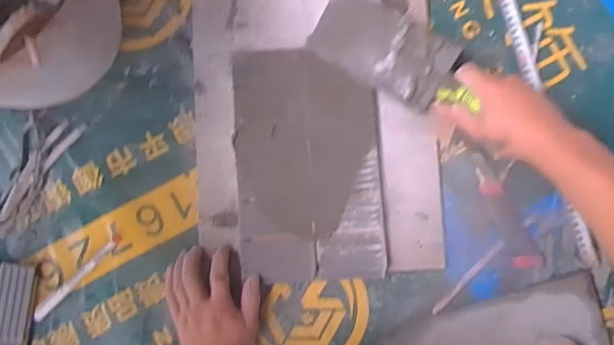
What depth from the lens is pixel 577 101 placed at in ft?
2.165

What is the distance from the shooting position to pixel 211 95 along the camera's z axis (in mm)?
613

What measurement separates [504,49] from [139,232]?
1.823 feet

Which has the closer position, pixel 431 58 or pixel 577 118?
pixel 431 58

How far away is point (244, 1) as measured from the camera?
0.631m

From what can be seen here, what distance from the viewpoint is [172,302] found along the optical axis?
22.60 inches

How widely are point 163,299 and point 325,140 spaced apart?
0.953 feet

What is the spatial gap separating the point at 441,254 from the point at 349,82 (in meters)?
0.261

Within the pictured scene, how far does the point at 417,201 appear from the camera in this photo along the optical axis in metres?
0.622

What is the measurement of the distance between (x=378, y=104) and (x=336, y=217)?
0.527ft

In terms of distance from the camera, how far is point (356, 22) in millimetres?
603

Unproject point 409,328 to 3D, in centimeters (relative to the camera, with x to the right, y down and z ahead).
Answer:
(13.4, 20.4, 60.8)

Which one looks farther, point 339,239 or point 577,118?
point 577,118

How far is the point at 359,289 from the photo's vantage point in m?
0.614

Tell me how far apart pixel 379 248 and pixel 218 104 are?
0.281 m

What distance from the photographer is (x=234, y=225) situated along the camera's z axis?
599mm

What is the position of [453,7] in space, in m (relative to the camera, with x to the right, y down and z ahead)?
(0.205, -0.232, 0.653)

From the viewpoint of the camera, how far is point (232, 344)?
54.9cm

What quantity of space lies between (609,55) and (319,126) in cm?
42.8

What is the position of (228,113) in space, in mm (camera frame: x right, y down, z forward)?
(-103, -77, 608)
